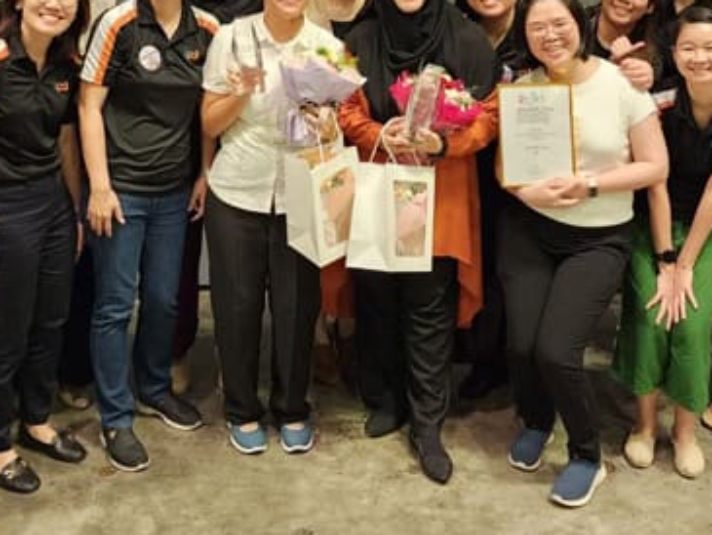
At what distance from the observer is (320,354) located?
399 cm

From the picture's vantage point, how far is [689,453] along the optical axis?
3.35 meters

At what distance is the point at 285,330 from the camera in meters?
3.33

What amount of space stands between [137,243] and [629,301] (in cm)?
157

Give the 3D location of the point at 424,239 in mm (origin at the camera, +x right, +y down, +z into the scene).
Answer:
(201, -84, 3030)

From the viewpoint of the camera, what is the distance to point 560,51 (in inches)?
114

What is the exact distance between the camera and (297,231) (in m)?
3.07

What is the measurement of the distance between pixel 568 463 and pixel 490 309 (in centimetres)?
65

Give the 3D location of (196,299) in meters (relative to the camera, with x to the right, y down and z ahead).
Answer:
(-0.58, 0.12, 3.80)

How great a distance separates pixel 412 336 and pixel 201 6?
1256 mm

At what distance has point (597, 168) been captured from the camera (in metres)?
3.02

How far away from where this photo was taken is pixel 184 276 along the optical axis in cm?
371

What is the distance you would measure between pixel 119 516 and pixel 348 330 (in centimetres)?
123

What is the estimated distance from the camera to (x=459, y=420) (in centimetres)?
368

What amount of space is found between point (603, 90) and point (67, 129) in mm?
1590

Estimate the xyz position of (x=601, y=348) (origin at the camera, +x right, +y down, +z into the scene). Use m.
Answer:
(1.06, 0.35, 4.47)

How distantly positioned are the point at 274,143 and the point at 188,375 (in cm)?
121

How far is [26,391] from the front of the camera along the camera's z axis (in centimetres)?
329
